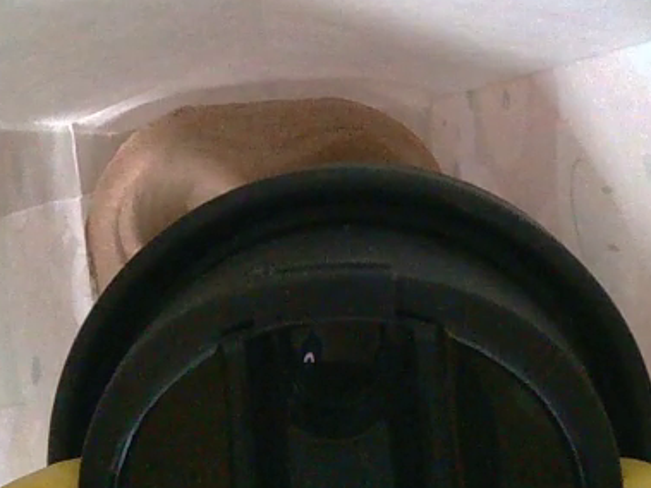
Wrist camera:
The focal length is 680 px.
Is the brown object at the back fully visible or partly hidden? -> It is partly hidden behind what is in front of it.
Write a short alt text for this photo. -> A round black lid seen close up, with a brown object behind it and pale, wall-like surfaces around them.
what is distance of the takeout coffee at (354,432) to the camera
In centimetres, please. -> approximately 8.1 cm
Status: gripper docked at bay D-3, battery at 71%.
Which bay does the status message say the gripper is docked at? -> Bay D-3
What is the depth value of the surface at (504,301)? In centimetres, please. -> approximately 7.8 cm
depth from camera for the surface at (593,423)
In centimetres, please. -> approximately 7.8 cm
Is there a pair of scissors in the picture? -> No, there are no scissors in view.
